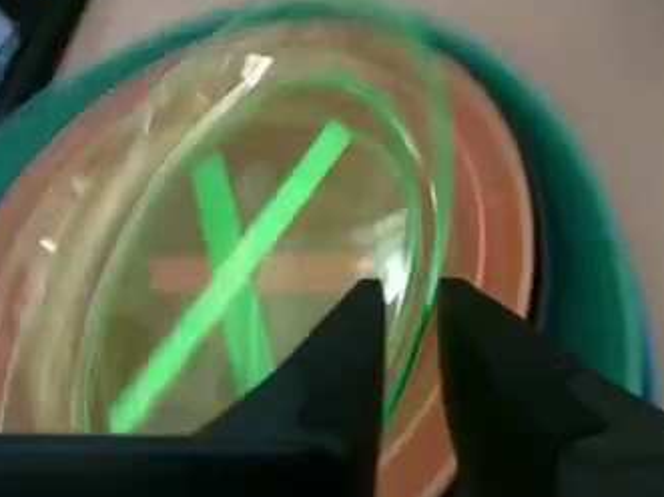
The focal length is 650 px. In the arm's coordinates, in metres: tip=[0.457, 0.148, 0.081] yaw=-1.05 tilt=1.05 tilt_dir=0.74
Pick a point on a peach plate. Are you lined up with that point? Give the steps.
Peach plate: pixel (490, 215)
Where the gripper would land, going straight down: (495, 442)
Offset right in the picture ≈ 0.012 m
Offset up in the picture ≈ 0.043 m
Picture right, in the arm's axes = (cos(yaw), sin(yaw)) = (cos(-1.05), sin(-1.05)) = (0.498, -0.867)
Picture up, in the arm's axes = (-sin(yaw), cos(yaw)) = (0.867, 0.498)
Move = offset right · picture right + offset up · picture up = 0.012 · (0.498, -0.867) + 0.043 · (0.867, 0.498) = (0.043, 0.011) m
New position = tip + move = (0.457, 0.148) + (0.043, 0.011) = (0.500, 0.159) m
Length of the move = √(0.043² + 0.011²) = 0.044 m
Lined up (within 0.02 m)? 0.044 ≥ 0.02, so no
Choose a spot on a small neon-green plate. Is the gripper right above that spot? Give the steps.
Small neon-green plate: pixel (241, 233)
Where the gripper would land, going straight down: (495, 442)
Offset right in the picture ≈ -0.060 m
Offset up in the picture ≈ 0.056 m
Picture right, in the arm's axes = (cos(yaw), sin(yaw)) = (cos(-1.05), sin(-1.05)) = (0.498, -0.867)
Picture up, in the arm's axes = (-sin(yaw), cos(yaw)) = (0.867, 0.498)
Move = offset right · picture right + offset up · picture up = -0.060 · (0.498, -0.867) + 0.056 · (0.867, 0.498) = (0.019, 0.080) m
New position = tip + move = (0.457, 0.148) + (0.019, 0.080) = (0.476, 0.228) m
Length of the move = √(0.019² + 0.080²) = 0.082 m
Lined up (within 0.02 m)? 0.082 ≥ 0.02, so no
